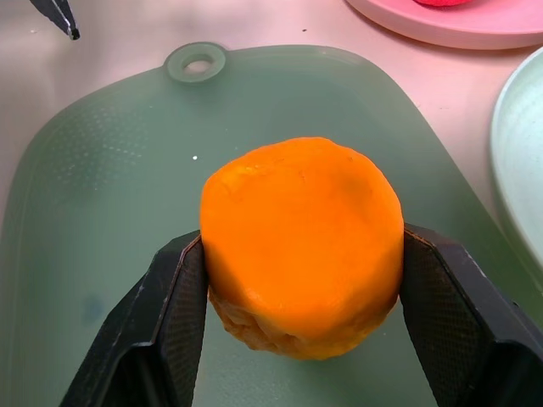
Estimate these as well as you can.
The orange round fruit at pixel (302, 238) less wide than 3 cm?

no

How far into the scene is the orange round fruit at pixel (302, 238), counting from the camera?

approx. 8.0 cm

